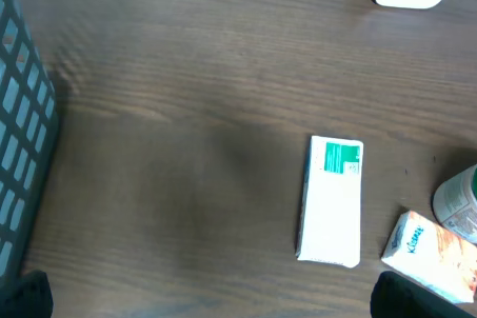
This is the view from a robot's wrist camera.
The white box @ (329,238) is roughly 2.1 inches across.
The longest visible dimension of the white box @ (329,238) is 4.8 inches.
